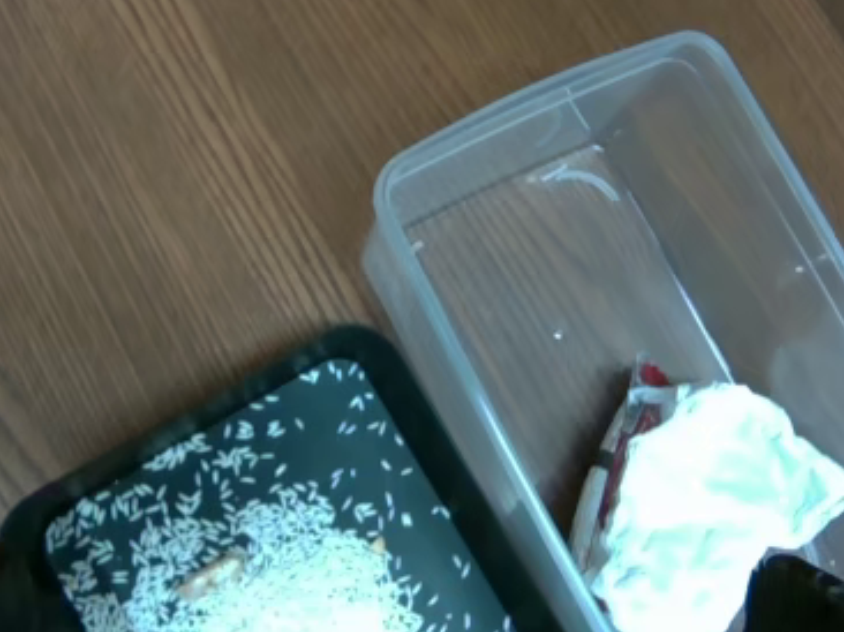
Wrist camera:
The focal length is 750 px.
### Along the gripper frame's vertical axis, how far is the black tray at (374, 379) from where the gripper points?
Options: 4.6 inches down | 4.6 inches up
4.6 inches down

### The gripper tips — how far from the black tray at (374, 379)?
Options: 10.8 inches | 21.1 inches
10.8 inches

